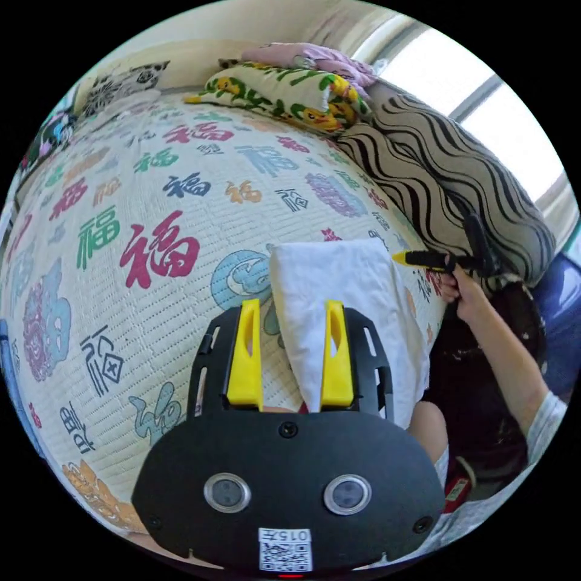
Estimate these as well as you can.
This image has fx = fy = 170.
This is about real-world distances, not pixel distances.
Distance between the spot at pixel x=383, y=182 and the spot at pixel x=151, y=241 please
0.814 metres
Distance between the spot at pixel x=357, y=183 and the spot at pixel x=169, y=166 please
0.564 metres
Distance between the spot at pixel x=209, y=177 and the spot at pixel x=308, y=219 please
0.205 metres
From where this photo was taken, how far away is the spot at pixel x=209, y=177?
0.242 metres
